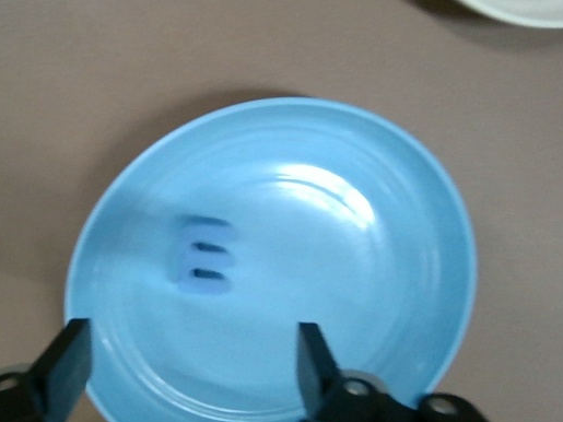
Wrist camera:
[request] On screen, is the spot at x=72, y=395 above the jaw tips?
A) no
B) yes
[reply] A
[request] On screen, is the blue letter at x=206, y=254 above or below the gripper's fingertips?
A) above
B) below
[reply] A
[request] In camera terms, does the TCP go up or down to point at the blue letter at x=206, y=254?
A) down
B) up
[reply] B
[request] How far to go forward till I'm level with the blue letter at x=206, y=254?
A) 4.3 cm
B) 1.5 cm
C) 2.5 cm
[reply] A
